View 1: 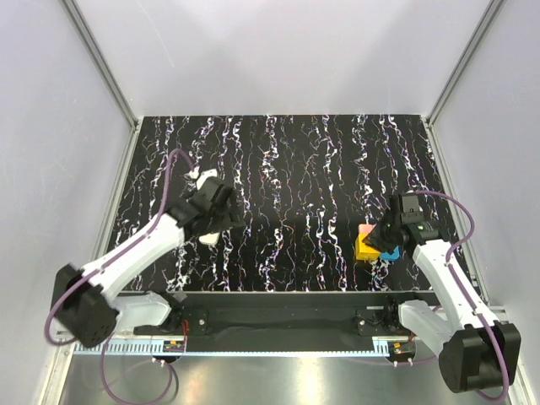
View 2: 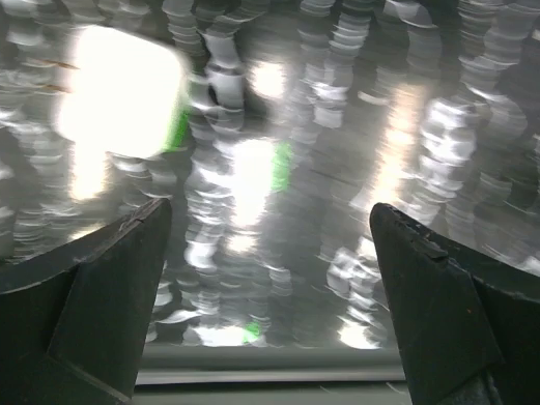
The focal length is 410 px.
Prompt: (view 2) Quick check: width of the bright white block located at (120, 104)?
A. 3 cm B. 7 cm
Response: B

